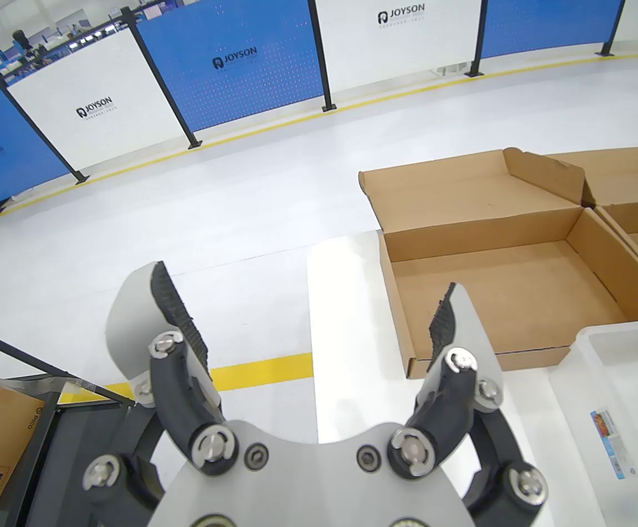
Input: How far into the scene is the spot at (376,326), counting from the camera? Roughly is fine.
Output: 16 inches, roughly.
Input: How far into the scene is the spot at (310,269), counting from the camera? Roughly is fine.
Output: 20 inches, roughly.
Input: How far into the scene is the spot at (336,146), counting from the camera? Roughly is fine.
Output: 81 inches, roughly.
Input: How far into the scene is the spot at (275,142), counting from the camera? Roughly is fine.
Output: 92 inches, roughly.
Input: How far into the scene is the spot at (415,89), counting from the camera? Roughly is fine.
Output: 99 inches, roughly.
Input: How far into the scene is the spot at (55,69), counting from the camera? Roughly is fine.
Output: 79 inches, roughly.
